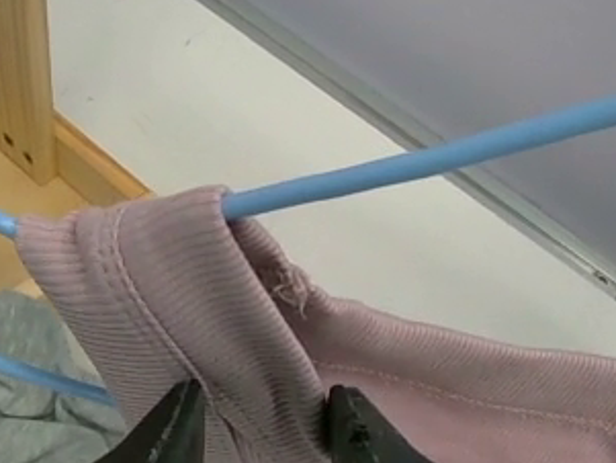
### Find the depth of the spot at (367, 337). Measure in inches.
6.9

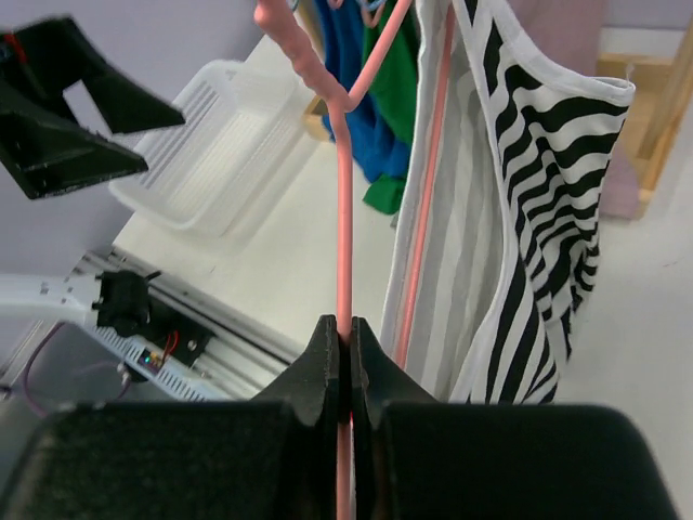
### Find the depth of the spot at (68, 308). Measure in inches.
23.2

